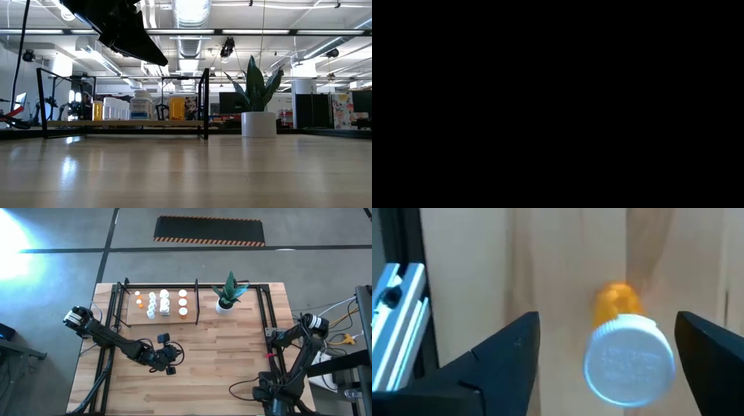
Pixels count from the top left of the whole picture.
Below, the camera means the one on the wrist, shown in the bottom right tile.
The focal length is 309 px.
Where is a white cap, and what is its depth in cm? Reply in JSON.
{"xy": [630, 363], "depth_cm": 8.3}
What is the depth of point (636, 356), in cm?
8.3
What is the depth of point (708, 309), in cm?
13.9
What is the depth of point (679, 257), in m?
0.135
